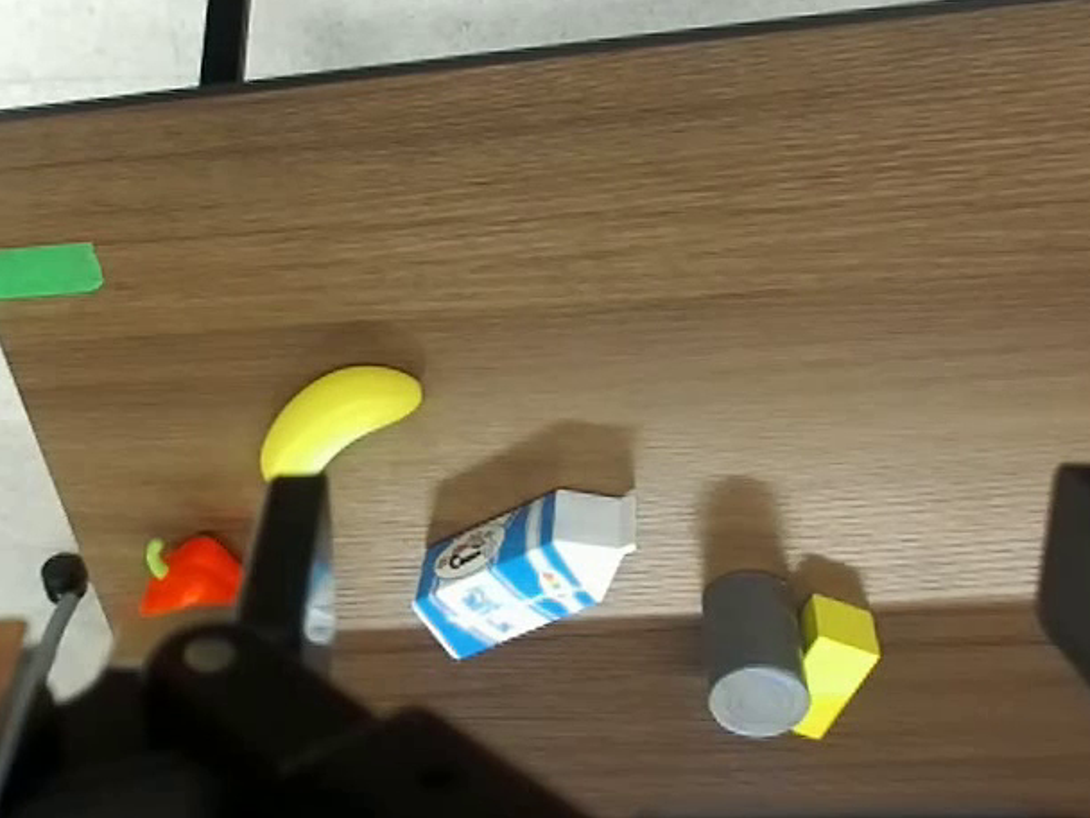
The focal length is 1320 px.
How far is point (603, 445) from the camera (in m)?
0.591
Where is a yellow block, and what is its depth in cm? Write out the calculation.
Pixel: (836, 662)
Edge pixels: (832, 725), (844, 602)
Span in pixels = √((844 - 832)² + (725 - 602)²) = 124 px
Physical span ≈ 5.6 cm
Distance from the camera = focal length × physical span / span in pixels = 1320 × 5.6 / 124 = 59.6 cm
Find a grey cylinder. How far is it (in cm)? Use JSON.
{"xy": [753, 652], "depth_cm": 57.4}
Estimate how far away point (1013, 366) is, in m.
0.543
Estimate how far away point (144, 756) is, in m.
0.111
